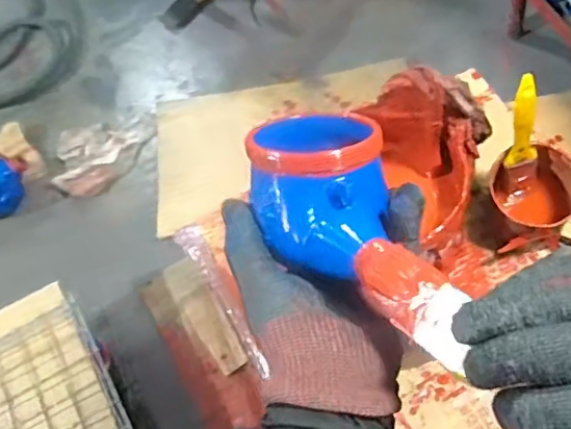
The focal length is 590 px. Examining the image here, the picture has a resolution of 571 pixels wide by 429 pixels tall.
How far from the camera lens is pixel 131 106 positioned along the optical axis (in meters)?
1.13

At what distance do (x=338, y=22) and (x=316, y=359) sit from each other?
937 millimetres

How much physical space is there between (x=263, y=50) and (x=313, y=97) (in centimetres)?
19.0

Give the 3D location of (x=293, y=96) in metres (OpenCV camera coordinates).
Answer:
(0.022, -0.205, 1.065)

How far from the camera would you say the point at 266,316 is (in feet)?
1.04

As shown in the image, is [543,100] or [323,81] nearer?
[543,100]

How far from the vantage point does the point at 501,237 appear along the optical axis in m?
0.63

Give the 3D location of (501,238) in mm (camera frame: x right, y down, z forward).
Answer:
(243, 26, 628)

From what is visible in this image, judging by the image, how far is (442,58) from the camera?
1.02 metres

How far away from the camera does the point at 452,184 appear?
2.018 ft

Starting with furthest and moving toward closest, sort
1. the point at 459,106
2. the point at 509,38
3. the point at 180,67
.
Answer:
the point at 180,67, the point at 509,38, the point at 459,106

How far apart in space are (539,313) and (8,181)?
96.3cm

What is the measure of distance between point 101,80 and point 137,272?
0.40m

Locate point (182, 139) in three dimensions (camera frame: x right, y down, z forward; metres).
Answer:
(-0.165, -0.125, 1.067)

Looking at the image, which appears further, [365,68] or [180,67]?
[180,67]

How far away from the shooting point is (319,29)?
3.741ft

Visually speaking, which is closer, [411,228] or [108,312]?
[411,228]

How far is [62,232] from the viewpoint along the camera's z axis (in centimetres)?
101.3

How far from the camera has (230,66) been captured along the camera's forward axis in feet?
3.88

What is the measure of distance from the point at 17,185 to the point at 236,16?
0.49 metres

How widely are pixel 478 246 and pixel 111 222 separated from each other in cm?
61.8

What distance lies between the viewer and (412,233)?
0.34 meters

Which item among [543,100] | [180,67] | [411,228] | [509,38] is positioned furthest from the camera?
[180,67]
